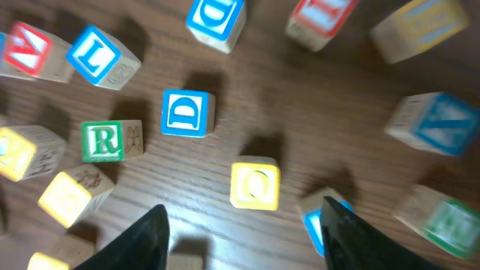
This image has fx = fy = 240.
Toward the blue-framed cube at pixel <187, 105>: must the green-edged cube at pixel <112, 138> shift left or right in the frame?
Right
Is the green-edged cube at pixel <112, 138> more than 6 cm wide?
No
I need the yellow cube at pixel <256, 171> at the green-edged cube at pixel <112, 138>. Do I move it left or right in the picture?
Left
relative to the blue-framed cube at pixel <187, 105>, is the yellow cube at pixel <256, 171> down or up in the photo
Down
